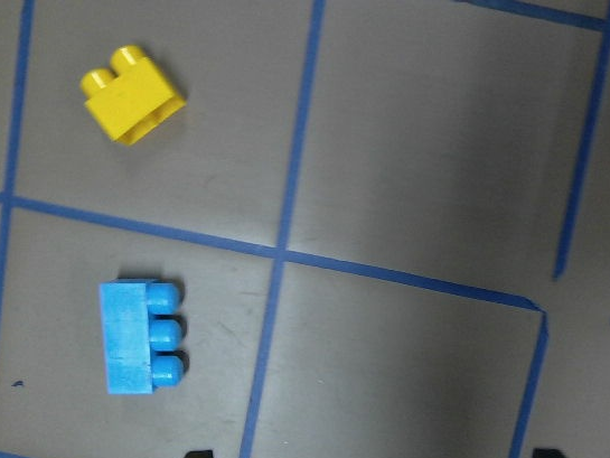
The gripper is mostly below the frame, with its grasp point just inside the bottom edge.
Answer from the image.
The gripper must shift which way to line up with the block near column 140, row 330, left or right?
left
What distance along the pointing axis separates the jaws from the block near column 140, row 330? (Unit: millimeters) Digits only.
270
